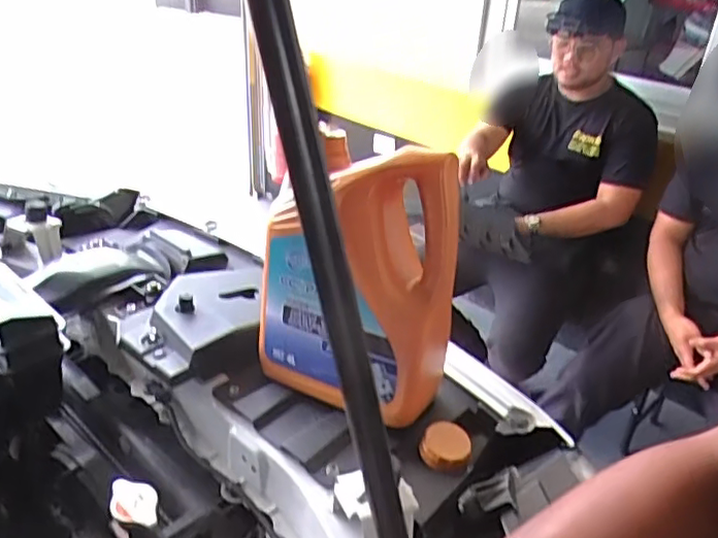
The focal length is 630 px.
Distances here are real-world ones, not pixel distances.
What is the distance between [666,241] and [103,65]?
1.36 meters

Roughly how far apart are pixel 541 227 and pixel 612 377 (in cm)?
42.3

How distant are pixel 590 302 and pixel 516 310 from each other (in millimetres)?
259

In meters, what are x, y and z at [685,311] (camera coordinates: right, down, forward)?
(0.777, 0.102, 1.510)

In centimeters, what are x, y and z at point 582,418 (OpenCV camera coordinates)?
(55.5, 37.3, 157.1)

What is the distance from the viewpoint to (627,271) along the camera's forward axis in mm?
1800

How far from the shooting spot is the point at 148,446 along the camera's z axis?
0.76m

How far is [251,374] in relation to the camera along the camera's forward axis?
0.75 m

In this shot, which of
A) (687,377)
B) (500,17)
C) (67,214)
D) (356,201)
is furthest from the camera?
(500,17)

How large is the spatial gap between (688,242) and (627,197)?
0.614 feet

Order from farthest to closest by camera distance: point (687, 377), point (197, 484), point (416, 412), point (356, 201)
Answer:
point (687, 377), point (197, 484), point (416, 412), point (356, 201)

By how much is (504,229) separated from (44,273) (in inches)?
45.56

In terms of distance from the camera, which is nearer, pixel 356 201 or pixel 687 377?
pixel 356 201

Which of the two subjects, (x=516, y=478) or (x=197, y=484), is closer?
(x=516, y=478)

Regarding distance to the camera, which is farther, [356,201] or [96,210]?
[96,210]

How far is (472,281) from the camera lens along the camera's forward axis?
1.90m

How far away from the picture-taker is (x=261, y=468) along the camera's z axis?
0.66 meters

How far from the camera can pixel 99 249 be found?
911 millimetres

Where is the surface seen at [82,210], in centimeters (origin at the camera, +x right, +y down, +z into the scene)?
(-46.2, -9.7, 103.8)

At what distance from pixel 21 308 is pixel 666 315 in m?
1.37

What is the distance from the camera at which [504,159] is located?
1942 millimetres

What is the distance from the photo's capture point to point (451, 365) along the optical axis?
730 mm

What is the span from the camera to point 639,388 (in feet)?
5.23
